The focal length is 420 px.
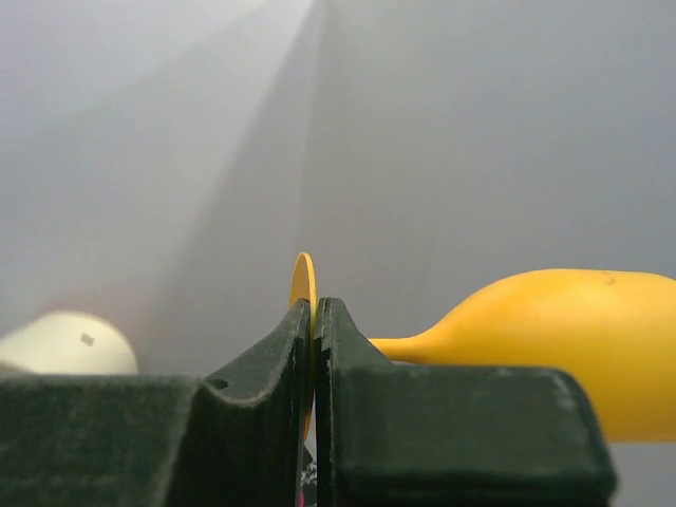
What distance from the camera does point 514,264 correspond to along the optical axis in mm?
488

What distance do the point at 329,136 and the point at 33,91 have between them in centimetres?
51.8

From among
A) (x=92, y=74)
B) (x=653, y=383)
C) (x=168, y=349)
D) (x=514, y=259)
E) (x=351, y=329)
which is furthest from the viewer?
(x=168, y=349)

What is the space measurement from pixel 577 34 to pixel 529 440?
52.1 centimetres

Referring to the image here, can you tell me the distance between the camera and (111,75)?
0.731m

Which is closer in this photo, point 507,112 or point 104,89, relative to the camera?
point 507,112

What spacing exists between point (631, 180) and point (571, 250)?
0.086 metres

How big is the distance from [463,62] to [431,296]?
1.058ft

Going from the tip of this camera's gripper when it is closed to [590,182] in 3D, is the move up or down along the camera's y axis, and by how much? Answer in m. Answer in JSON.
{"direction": "up", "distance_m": 0.093}

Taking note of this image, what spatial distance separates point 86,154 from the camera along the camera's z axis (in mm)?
744

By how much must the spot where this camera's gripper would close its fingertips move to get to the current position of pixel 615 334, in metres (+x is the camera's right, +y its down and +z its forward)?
(0.113, 0.012, 0.006)

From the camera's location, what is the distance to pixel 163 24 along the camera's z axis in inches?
29.31

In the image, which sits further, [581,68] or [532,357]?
[581,68]

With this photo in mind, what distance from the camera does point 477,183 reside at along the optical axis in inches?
21.00

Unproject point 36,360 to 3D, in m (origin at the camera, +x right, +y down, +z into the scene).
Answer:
(-0.446, 0.152, 0.606)

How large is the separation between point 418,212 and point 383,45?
29.6 centimetres

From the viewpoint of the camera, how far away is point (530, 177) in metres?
0.472

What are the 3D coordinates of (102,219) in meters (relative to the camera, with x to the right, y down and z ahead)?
(-0.447, -0.073, 0.781)

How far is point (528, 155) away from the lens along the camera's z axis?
47.4cm

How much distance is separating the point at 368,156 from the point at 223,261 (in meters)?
0.401

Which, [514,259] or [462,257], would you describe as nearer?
[514,259]

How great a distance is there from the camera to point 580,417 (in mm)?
33

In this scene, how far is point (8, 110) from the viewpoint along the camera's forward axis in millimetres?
684

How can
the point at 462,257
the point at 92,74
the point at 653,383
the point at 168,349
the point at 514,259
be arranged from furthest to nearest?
the point at 168,349, the point at 92,74, the point at 462,257, the point at 514,259, the point at 653,383

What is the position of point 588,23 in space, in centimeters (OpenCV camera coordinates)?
(25.4, -23.8, 41.8)

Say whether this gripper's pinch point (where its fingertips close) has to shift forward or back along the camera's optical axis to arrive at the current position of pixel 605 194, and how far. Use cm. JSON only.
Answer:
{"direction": "forward", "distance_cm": 25.4}

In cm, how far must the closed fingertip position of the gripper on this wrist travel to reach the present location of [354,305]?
62.4
